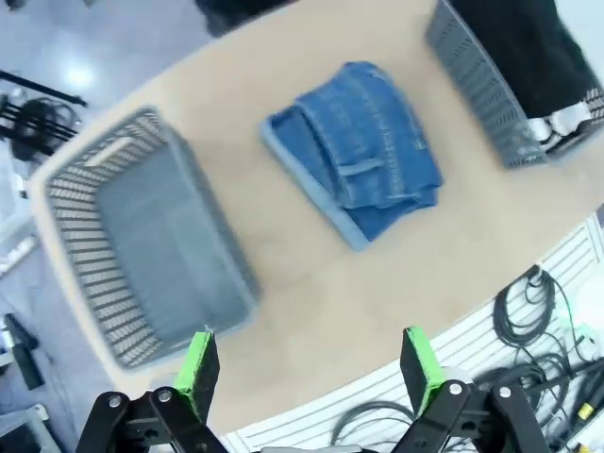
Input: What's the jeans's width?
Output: 0.187 m.
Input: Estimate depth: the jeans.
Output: 0.429 m.
